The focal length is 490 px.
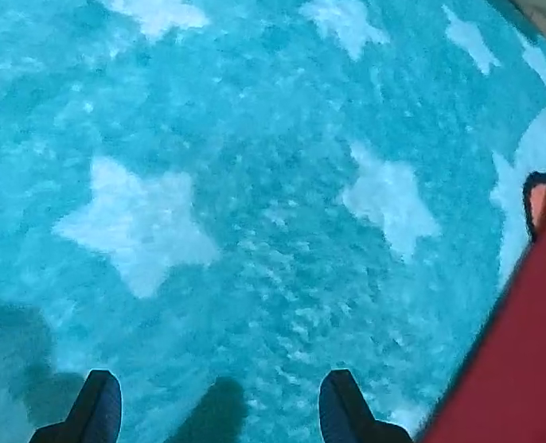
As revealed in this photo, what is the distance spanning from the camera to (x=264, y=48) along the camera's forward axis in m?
0.226

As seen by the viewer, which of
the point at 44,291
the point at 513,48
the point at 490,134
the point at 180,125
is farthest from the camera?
the point at 513,48

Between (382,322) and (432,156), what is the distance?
101 millimetres

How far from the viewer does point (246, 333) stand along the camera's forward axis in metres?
0.171

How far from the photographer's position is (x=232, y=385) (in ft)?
0.531

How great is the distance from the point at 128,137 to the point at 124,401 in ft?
0.317

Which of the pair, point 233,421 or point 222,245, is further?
point 222,245

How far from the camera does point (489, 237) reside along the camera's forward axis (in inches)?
9.80

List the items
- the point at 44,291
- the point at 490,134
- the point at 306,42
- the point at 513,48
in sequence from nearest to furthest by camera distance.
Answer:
the point at 44,291 < the point at 306,42 < the point at 490,134 < the point at 513,48

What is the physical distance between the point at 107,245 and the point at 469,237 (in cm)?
17.8

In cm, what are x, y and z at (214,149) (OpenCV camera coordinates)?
(-2.3, -2.9, 19.3)

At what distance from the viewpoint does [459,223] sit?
241 mm

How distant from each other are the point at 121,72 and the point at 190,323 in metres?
0.104

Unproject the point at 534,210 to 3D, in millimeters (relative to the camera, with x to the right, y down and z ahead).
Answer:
(167, -9, 280)

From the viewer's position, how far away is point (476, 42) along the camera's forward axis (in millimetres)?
325

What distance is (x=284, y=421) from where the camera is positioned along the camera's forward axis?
0.540ft

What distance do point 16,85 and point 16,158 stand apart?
32 mm

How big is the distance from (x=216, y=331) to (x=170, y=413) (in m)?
0.033

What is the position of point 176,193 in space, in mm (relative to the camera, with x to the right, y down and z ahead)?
(-36, -10, 179)

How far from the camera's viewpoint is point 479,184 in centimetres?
26.2

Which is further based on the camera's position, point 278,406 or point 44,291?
point 278,406

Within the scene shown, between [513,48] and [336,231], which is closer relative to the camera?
[336,231]

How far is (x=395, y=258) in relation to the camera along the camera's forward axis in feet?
0.701
